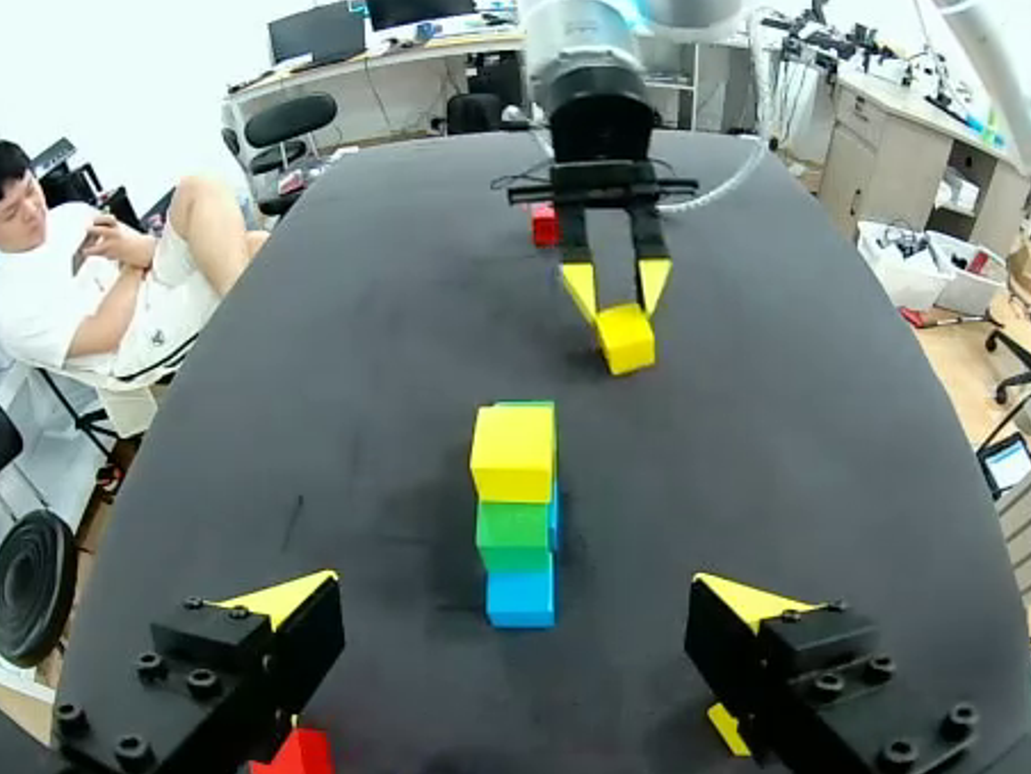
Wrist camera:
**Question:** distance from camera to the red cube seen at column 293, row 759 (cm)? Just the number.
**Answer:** 15.8

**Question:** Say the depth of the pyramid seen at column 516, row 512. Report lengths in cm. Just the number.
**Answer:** 20.1

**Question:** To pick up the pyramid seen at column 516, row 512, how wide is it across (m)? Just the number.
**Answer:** 0.035

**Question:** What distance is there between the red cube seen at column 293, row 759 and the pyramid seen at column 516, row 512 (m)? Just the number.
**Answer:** 0.160

